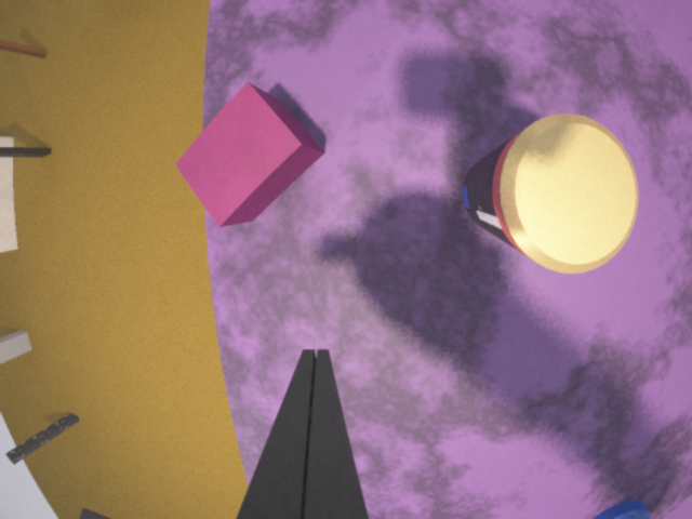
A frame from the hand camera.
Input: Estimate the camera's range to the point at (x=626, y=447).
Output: about 222 millimetres
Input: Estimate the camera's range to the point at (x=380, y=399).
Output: about 268 millimetres
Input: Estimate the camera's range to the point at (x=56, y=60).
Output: about 1231 millimetres
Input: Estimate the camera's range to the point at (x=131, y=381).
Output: about 1418 millimetres
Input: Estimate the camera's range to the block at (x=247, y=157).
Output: about 206 millimetres
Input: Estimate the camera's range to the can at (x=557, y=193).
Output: about 93 millimetres
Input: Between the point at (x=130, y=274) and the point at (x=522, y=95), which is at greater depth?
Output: the point at (x=130, y=274)
